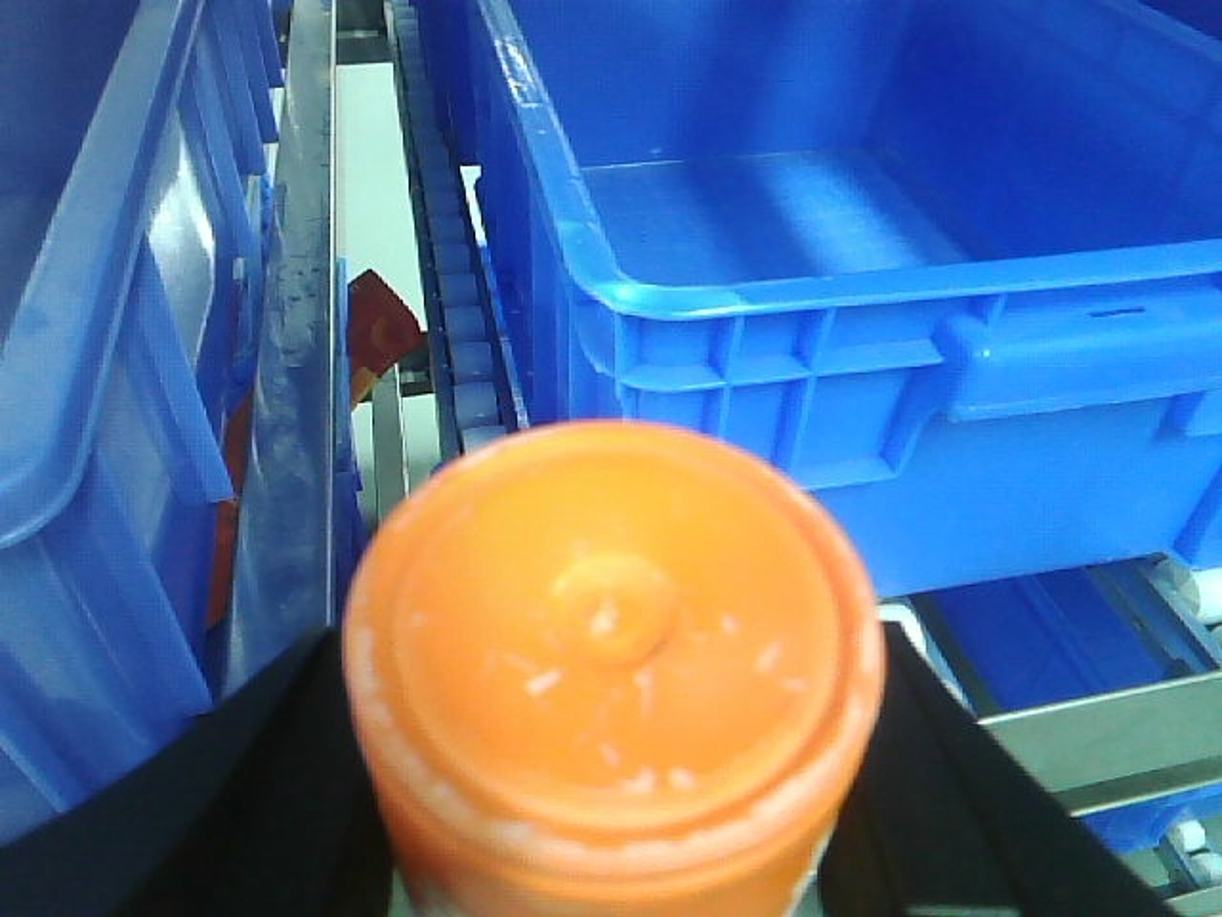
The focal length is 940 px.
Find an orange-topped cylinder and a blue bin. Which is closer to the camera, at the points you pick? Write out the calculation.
Orange-topped cylinder: at (613, 639), depth ≈ 8.2 cm
Blue bin: at (892, 247), depth ≈ 59.9 cm
Comparison: 8.2 < 59.9
Answer: orange-topped cylinder
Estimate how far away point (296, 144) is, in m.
0.624
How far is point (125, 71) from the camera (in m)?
0.328
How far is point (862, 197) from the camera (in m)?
0.638
